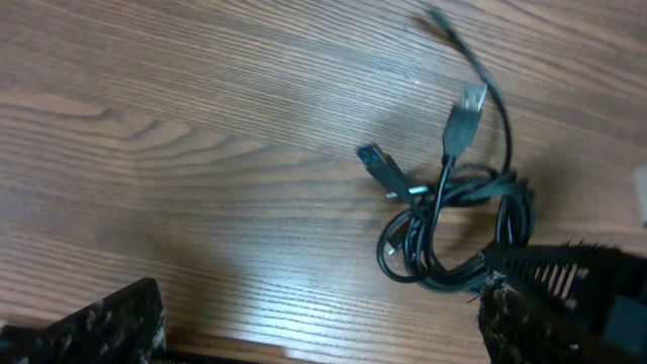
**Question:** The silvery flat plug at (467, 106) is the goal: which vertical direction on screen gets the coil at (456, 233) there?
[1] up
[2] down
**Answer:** [1] up

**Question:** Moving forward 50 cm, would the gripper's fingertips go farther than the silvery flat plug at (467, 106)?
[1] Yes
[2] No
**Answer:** [1] Yes

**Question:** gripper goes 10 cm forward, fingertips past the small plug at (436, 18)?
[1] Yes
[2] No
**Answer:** [2] No

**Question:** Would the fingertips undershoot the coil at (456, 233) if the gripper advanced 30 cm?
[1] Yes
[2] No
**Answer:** [2] No

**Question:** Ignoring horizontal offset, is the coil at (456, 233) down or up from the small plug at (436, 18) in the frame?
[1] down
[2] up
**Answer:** [1] down

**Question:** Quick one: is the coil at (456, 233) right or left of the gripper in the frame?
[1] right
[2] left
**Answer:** [1] right

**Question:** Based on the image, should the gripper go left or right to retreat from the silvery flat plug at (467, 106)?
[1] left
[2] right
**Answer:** [1] left

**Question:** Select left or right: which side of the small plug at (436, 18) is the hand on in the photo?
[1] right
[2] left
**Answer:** [2] left

